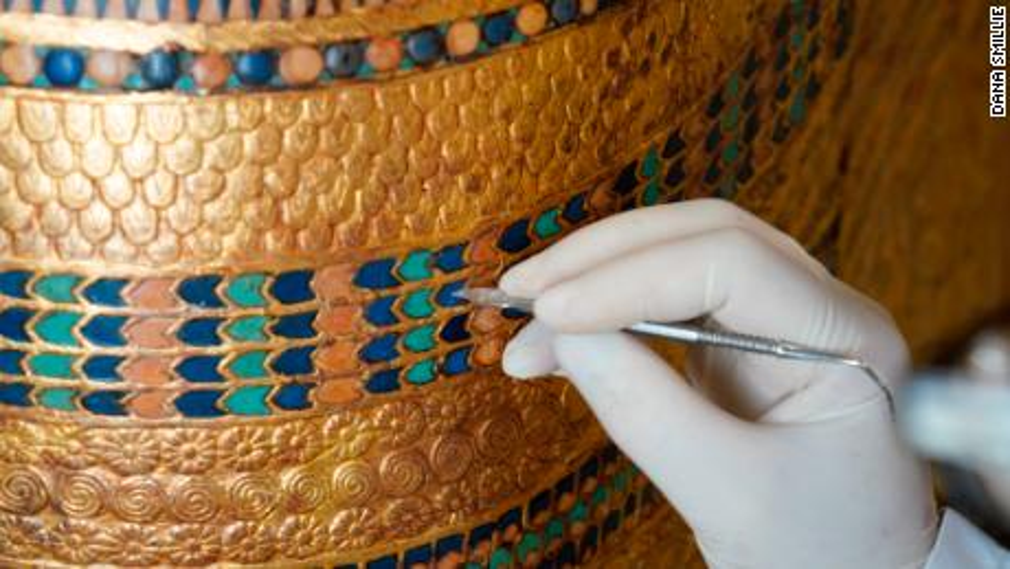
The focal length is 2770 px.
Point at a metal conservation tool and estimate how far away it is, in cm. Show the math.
Position in the image: (699, 337)
Opposite edges: (457, 293), (892, 394)
Apparent size = √((892 - 457)² + (394 - 293)²) = 447 px
True size ≈ 15.5 cm
Depth = focal length · true size / apparent size = 2770 · 15.5 / 447 = 96.1 cm
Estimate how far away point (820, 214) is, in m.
1.23
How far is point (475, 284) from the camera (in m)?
0.97
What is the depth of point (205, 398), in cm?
94.3
